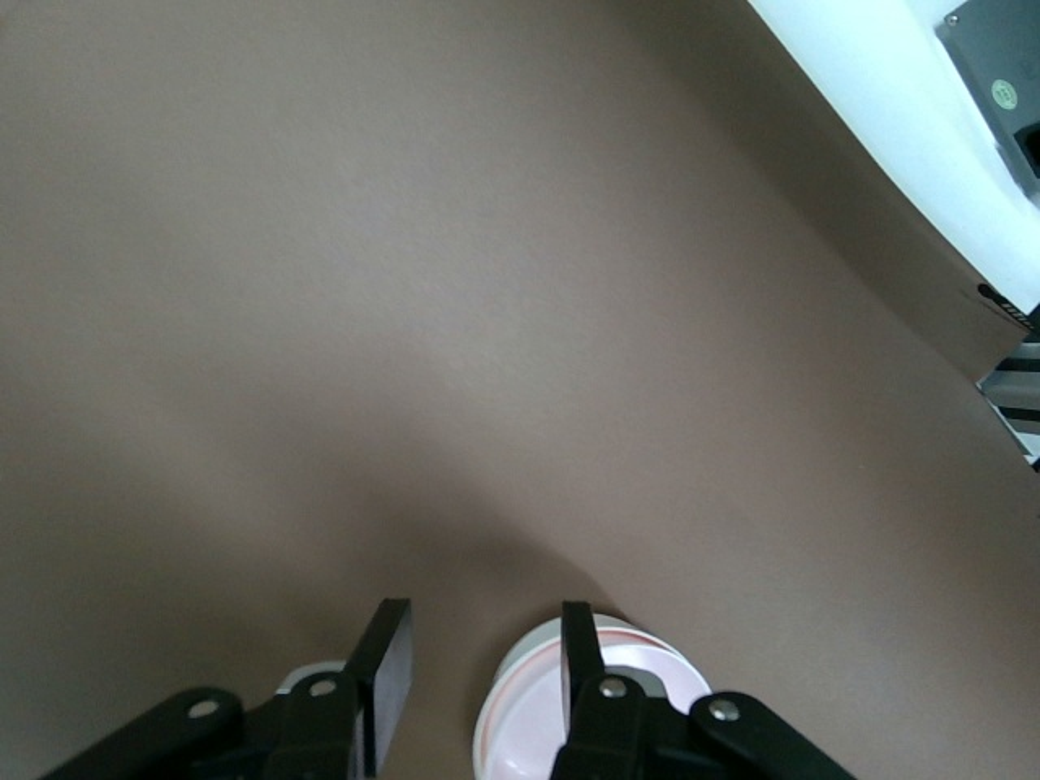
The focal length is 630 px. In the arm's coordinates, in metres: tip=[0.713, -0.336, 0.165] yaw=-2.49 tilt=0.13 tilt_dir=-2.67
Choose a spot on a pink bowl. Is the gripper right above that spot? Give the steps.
Pink bowl: pixel (528, 714)
Where the gripper would land: (464, 481)
Error right in the picture ≈ 0.026 m
Error up in the picture ≈ -0.111 m
Picture right, in the arm's axes = (cos(yaw), sin(yaw)) = (cos(-2.49), sin(-2.49)) = (-0.795, -0.606)
Picture up, in the arm's axes = (-sin(yaw), cos(yaw)) = (0.606, -0.795)
Move = error right × picture right + error up × picture up = 0.026 × (-0.795, -0.606) + (-0.111) × (0.606, -0.795) = (-0.088, 0.072) m
New position = tip + move = (0.713, -0.336) + (-0.088, 0.072) = (0.625, -0.264) m
Distance to move = √((-0.088)² + 0.072²) = 0.114 m
Lined up (within 0.02 m)? 0.114 ≥ 0.02, so no
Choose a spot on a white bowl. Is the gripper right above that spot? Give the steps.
White bowl: pixel (515, 680)
Where the gripper would land: (464, 481)
Error right in the picture ≈ 0.021 m
Error up in the picture ≈ -0.096 m
Picture right, in the arm's axes = (cos(yaw), sin(yaw)) = (cos(-2.49), sin(-2.49)) = (-0.795, -0.606)
Picture up, in the arm's axes = (-sin(yaw), cos(yaw)) = (0.606, -0.795)
Move = error right × picture right + error up × picture up = 0.021 × (-0.795, -0.606) + (-0.096) × (0.606, -0.795) = (-0.075, 0.064) m
New position = tip + move = (0.713, -0.336) + (-0.075, 0.064) = (0.638, -0.272) m
Distance to move = √((-0.075)² + 0.064²) = 0.099 m
Lined up (within 0.02 m)? 0.099 ≥ 0.02, so no
